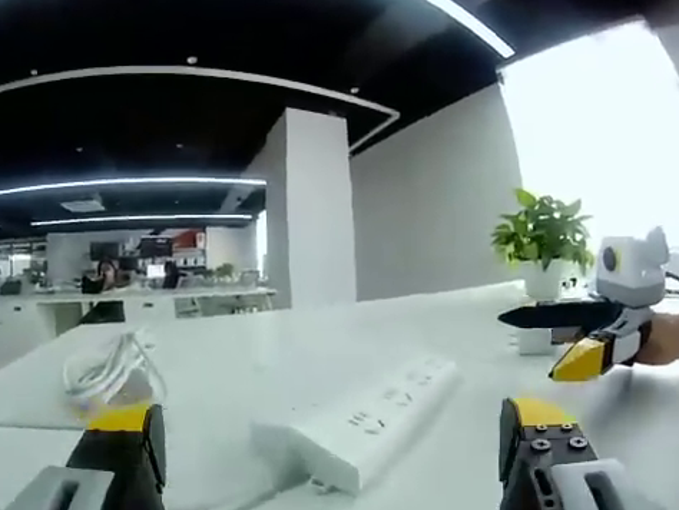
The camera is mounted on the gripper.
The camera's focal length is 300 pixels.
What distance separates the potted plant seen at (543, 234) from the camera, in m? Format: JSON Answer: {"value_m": 0.775}
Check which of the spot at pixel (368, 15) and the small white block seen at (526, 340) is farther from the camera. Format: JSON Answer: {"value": "spot at pixel (368, 15)"}
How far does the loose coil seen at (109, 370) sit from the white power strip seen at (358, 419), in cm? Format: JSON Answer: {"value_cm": 23.5}
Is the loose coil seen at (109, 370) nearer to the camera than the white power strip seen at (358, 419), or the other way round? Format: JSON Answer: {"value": "white power strip"}
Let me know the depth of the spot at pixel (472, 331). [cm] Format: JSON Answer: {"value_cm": 51.1}
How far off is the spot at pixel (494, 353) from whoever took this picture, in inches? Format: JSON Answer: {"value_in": 14.4}
